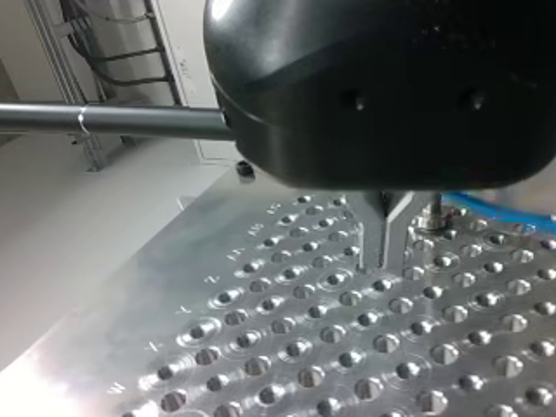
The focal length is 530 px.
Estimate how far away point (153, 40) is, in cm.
202.5
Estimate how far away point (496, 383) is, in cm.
16.5
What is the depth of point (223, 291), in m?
0.22
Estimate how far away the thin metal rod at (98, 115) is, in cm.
53.0
